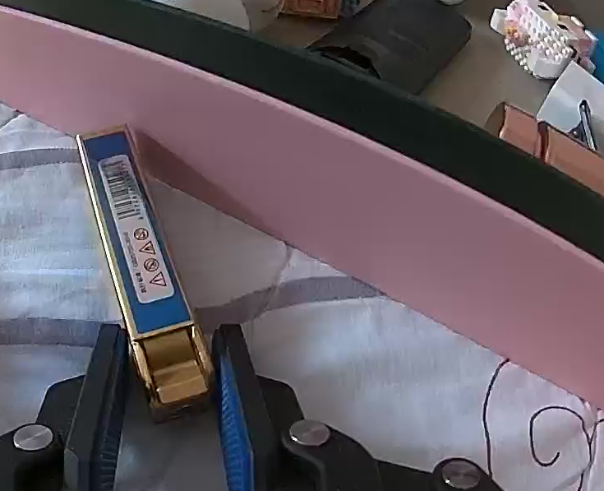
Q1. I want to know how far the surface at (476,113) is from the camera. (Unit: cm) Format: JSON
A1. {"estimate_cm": 18.6}

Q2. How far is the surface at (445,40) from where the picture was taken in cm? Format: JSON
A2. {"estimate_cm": 19.9}

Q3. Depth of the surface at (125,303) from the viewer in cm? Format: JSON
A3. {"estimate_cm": 10.5}

